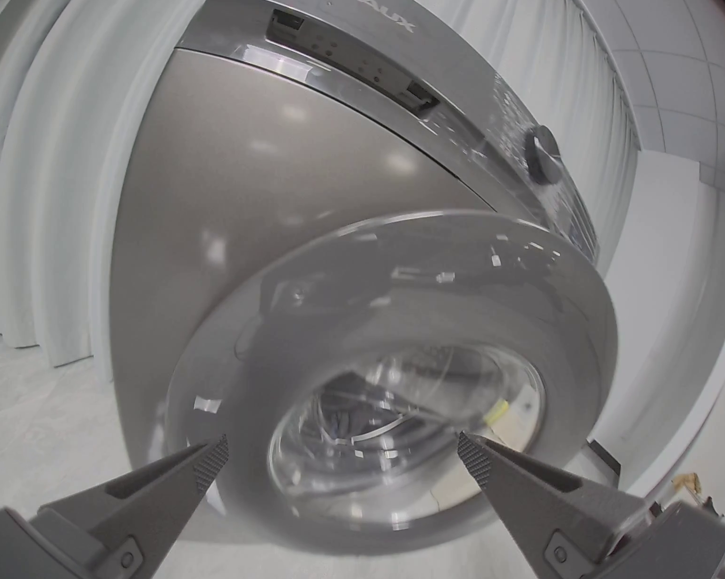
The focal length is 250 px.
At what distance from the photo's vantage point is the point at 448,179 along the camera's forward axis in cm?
18.3

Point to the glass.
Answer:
[376, 417]

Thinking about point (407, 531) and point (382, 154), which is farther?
point (407, 531)

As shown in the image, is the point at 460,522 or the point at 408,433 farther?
the point at 408,433

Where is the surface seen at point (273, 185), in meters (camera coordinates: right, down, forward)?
(-0.054, -0.067, 0.142)

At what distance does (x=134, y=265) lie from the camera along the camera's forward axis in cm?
12.2

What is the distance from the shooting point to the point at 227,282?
15.3 centimetres

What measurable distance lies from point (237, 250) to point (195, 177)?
0.053 meters

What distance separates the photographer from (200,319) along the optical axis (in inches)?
5.97

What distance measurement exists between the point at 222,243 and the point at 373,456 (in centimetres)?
40.0

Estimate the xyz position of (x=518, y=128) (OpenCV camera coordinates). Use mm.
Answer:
(149, -154, 190)

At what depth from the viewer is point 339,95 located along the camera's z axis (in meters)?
0.133

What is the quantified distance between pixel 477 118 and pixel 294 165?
0.146m

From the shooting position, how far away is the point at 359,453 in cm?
36.4

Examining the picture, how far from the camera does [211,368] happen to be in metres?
0.136

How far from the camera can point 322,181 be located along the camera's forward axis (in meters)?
0.152

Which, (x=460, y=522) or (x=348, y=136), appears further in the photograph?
(x=460, y=522)

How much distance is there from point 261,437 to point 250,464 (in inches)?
1.56
